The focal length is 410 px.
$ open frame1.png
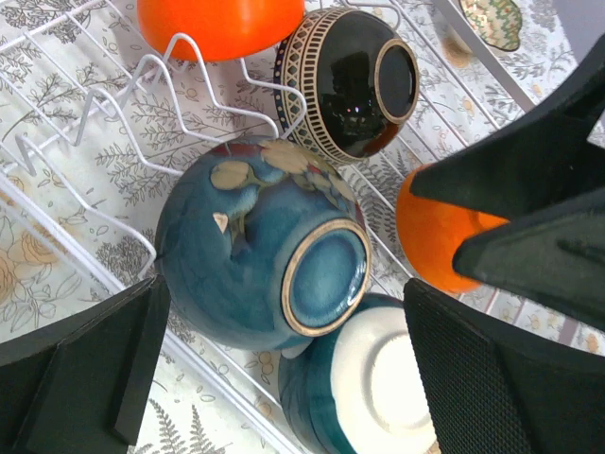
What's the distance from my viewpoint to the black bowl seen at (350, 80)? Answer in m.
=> 0.251 m
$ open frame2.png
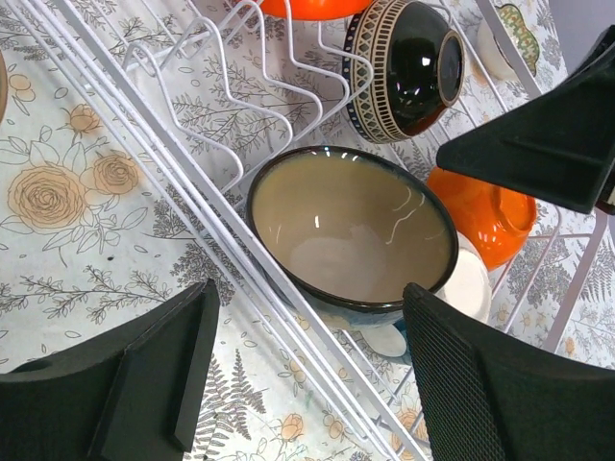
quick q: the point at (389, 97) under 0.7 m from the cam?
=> Yes
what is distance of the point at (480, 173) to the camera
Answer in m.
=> 0.221 m
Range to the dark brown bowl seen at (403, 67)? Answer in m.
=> 0.283 m
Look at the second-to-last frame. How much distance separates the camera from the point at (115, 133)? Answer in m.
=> 0.283 m
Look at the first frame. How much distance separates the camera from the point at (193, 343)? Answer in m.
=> 0.274 m
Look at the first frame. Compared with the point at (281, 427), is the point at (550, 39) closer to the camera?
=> No
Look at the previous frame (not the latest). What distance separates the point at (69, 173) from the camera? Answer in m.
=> 0.264 m
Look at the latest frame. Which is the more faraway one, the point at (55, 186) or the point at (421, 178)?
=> The point at (421, 178)
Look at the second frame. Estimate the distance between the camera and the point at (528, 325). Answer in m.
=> 0.469 m
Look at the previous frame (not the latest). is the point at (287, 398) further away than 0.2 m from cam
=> Yes
